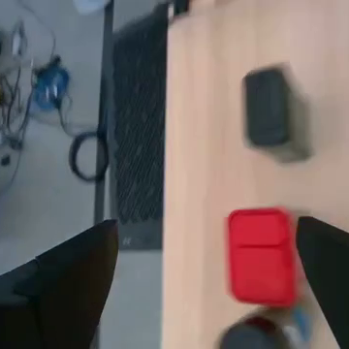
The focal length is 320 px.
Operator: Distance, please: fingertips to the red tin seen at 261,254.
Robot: Approx. 0.117 metres.
